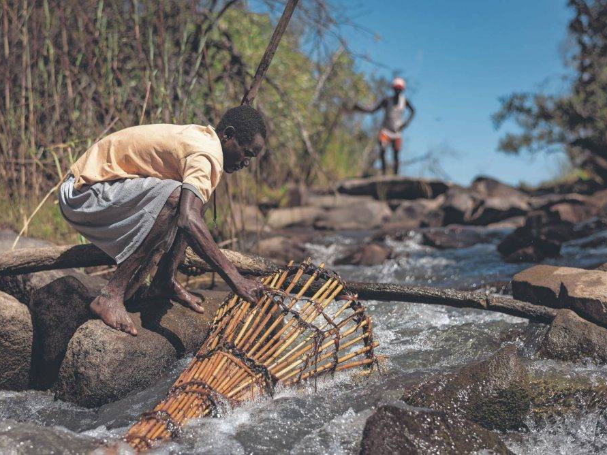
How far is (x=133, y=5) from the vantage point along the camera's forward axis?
218 inches

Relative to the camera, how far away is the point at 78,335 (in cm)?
299

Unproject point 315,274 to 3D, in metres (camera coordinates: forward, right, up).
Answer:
(3.08, 0.06, -0.23)

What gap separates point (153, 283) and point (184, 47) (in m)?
1.92

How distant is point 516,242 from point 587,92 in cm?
541

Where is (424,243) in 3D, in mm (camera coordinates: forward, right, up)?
(8311, 1560, -207)

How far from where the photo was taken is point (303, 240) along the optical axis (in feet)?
28.0

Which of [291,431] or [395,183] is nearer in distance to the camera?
[291,431]

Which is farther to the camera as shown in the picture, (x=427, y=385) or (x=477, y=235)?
(x=477, y=235)

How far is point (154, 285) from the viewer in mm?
3460

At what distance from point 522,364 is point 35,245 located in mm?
3136

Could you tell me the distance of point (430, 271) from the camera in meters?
6.61

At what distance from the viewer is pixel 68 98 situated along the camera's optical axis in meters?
4.86

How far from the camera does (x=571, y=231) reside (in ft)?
25.9

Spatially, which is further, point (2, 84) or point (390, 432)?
point (2, 84)

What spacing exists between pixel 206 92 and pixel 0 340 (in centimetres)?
342

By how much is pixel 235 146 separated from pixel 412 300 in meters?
1.28

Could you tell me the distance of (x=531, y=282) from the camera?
391cm

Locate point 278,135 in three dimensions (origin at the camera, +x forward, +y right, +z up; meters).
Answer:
(9.18, -0.36, 1.31)

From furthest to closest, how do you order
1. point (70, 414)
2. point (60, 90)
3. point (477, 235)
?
point (477, 235) > point (60, 90) > point (70, 414)

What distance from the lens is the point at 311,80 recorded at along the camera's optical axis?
35.5 feet

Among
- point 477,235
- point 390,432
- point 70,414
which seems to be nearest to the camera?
point 390,432

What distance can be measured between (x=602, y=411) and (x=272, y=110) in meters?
6.84
